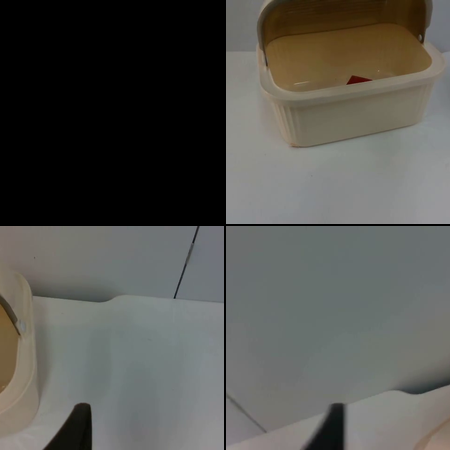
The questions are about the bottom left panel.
Operator: What's the difference between how far the spot at (105, 280) is and how far the spot at (164, 433) is from the camera?
A: 22 cm
B: 13 cm
Robot: B
Operator: Depth check: which is nearer the camera, the spot at (54, 340) or the box seen at (25, 365)?
A: the box seen at (25, 365)
B: the spot at (54, 340)
Robot: A
Operator: Of the spot at (44, 285) and the spot at (205, 397), which is a longer way from the camera?
A: the spot at (44, 285)
B: the spot at (205, 397)
Robot: A
Operator: What is the true 3D distance from the spot at (164, 433) to the box seen at (25, 365)?
A: 8 cm
B: 14 cm
C: 25 cm
D: 43 cm
Robot: C
Operator: how far apart the spot at (44, 285) and the spot at (36, 274)
A: 3 cm
B: 2 cm
Robot: A
Operator: how far the spot at (153, 284) from the spot at (54, 340)
A: 44 cm
B: 23 cm
Robot: B
Operator: For this image, determine the depth of the spot at (153, 284).
A: 123 cm
B: 59 cm
Robot: B
Operator: How far back from the lens is the spot at (36, 274)?
A: 60 cm
B: 282 cm
C: 28 cm
D: 130 cm
Robot: A
